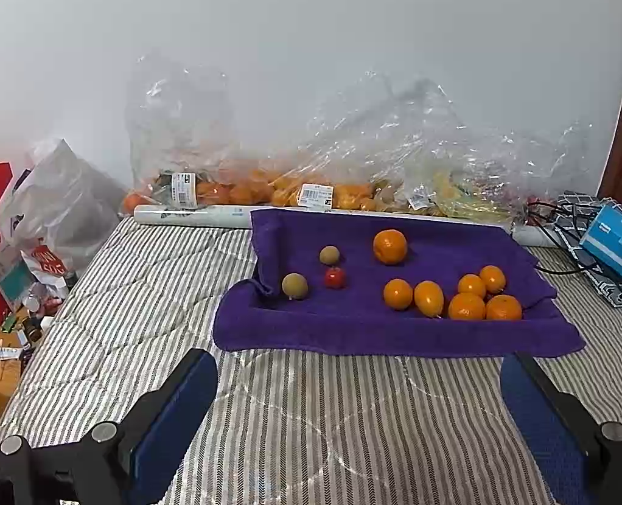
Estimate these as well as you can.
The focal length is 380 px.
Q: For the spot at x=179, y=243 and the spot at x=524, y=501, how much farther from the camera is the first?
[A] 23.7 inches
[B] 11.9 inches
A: [B]
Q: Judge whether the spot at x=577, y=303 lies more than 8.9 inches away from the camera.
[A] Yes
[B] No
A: [A]
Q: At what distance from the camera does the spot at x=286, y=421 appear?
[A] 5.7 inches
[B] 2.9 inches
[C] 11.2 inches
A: [C]
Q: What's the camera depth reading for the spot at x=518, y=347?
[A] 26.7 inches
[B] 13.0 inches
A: [B]
